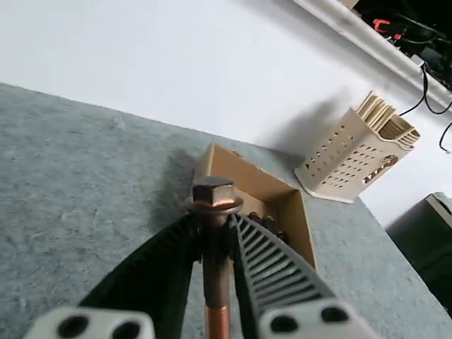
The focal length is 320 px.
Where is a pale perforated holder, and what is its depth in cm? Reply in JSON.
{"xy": [354, 155], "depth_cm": 53.1}
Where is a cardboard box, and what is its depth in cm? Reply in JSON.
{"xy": [267, 195], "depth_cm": 47.6}
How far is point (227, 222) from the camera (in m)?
0.122
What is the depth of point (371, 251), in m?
0.557
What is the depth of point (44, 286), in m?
0.243
